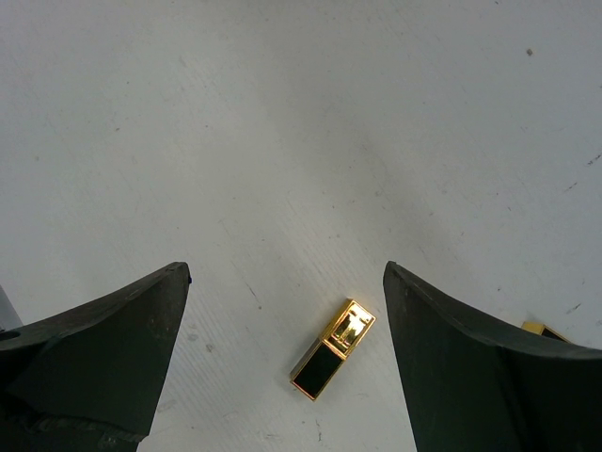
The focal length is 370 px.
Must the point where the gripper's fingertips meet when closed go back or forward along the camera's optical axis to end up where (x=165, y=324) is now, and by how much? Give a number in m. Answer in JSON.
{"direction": "back", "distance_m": 0.023}

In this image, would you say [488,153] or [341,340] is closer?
[341,340]

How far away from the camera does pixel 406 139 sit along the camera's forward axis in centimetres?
31.2

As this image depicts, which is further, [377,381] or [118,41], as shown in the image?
[118,41]

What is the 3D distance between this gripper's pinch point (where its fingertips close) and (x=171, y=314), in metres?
0.046

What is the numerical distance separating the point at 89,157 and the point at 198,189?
0.300 ft

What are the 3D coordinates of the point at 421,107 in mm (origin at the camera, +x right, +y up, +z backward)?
(104, 107, -317)

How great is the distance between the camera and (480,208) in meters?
0.308

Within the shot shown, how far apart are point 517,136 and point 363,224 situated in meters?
0.160

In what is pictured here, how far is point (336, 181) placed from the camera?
0.303m

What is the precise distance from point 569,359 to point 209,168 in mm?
281

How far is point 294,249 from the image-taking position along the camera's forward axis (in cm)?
29.4

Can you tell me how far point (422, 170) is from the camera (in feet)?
1.014

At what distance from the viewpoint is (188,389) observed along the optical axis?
274 millimetres

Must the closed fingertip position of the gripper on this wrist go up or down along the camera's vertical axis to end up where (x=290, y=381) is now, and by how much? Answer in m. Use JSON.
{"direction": "down", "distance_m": 0.090}

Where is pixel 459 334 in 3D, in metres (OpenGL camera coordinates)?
(0.035, -0.023, -0.082)

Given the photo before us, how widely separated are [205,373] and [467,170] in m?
0.268

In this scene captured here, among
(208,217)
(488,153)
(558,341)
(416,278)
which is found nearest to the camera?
(558,341)

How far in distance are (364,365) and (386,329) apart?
0.108 feet

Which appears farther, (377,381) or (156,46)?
(156,46)

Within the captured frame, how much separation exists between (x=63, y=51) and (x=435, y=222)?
341 millimetres

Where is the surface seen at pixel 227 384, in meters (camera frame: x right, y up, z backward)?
(-0.056, -0.115, -0.276)

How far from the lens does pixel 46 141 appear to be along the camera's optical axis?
0.961ft

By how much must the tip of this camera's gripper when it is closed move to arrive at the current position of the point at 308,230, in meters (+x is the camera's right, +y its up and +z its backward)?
(0.012, 0.018, -0.147)

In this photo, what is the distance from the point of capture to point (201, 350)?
278 mm

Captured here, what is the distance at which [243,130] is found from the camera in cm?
30.4

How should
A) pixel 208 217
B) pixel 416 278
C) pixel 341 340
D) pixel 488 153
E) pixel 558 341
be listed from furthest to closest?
pixel 488 153, pixel 208 217, pixel 341 340, pixel 416 278, pixel 558 341
